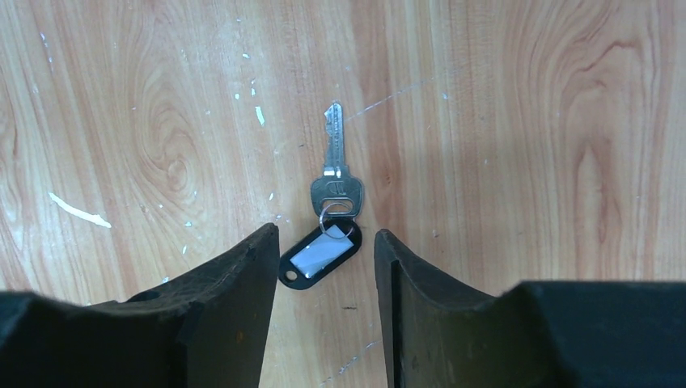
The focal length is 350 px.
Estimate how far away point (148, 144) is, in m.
0.17
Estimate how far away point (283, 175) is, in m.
0.17
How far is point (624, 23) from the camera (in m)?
0.14
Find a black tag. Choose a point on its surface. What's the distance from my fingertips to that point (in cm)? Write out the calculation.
Where the fingertips would meet: pixel (325, 234), depth ≈ 14.9 cm
Black tag: pixel (306, 267), depth ≈ 17.0 cm
Ahead = object depth - fingertip depth = 17.0 - 14.9 = 2.1 cm
Right of the fingertips ≈ -1.0 cm
Down from the fingertips ≈ 1.9 cm
Total distance = √(ahead² + right² + down²) = √(2.1² + (-1.0)² + 1.9²) = 3.0 cm
